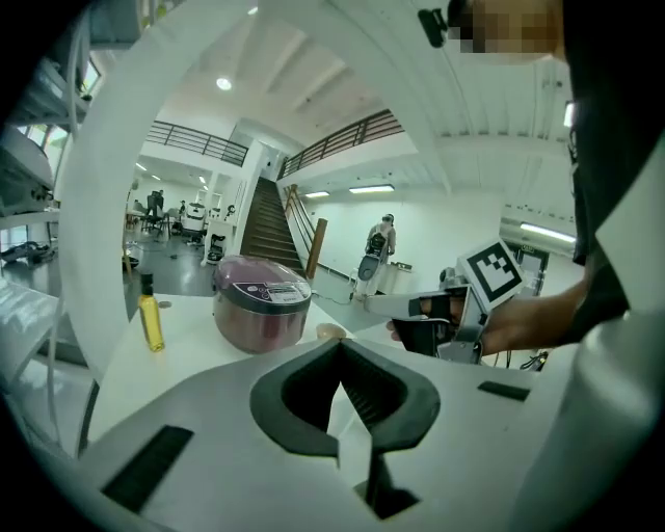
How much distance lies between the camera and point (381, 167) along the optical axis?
98.44 inches

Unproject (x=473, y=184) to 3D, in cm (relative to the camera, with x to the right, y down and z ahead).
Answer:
(244.5, -143.3, 210.0)

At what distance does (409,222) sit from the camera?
306.6cm

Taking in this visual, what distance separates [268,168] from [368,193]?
562.1 cm

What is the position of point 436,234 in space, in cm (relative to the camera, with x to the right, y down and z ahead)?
(188.8, -56.4, 264.8)

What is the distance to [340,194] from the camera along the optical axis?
4.722m

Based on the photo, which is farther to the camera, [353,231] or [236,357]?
[353,231]

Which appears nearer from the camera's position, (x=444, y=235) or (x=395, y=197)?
(x=444, y=235)

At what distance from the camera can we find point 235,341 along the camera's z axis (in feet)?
1.045

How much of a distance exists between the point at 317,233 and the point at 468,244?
281.1 centimetres

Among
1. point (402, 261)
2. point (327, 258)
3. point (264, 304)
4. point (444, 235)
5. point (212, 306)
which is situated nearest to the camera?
point (264, 304)

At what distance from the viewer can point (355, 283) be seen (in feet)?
11.685

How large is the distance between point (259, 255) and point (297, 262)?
33.26 inches

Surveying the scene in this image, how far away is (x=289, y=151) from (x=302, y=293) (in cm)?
823.1

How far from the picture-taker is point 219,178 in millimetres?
4675

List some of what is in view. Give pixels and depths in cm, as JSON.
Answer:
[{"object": "cooker", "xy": [262, 304], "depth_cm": 30.2}]

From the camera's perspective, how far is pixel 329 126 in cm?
567.7

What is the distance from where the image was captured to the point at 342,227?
4.510m
